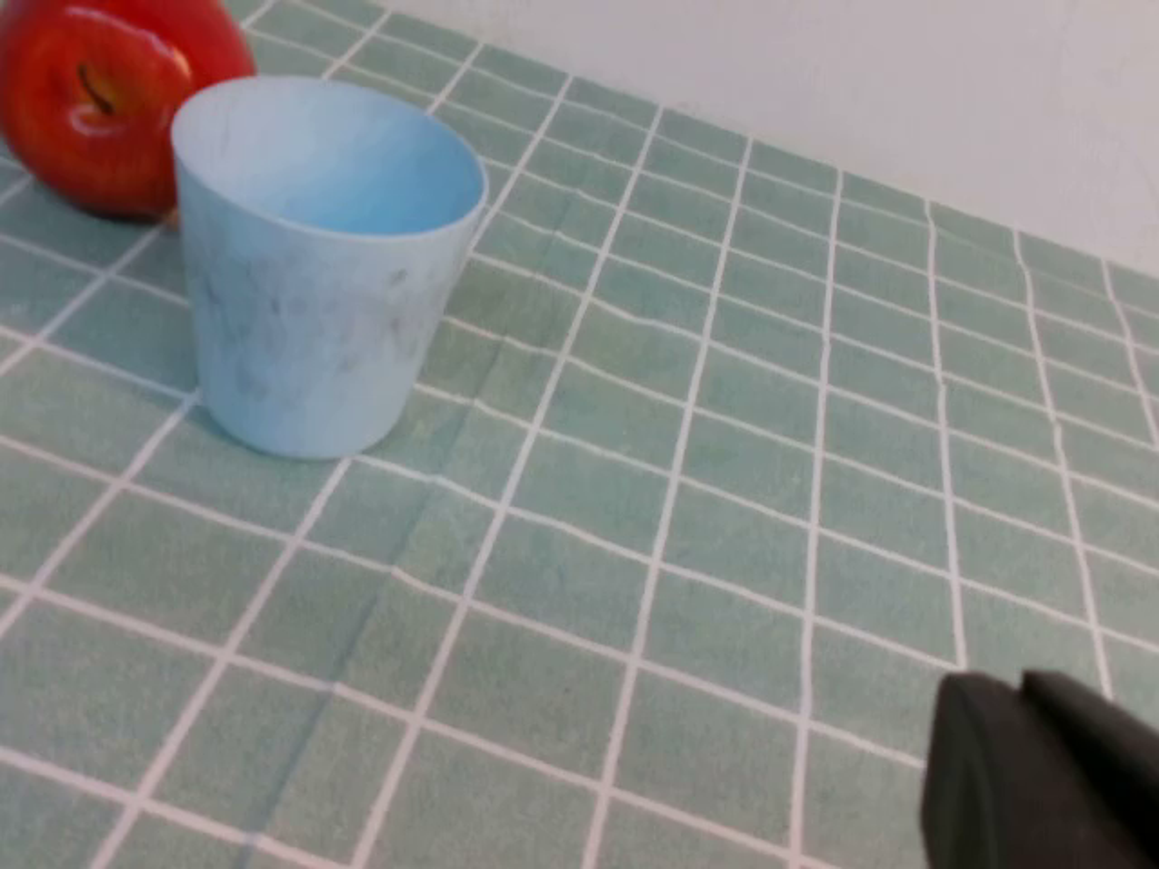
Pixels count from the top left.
the cup broader than 1 inch
Answer:
yes
longest dimension the cup
Tell me briefly.
Answer:
The real-world length of the cup comes to approximately 4.2 inches.
How far off is the apple from whoever took this picture? Tell me briefly.
Answer:
In camera coordinates, the apple has a depth of 13.3 inches.
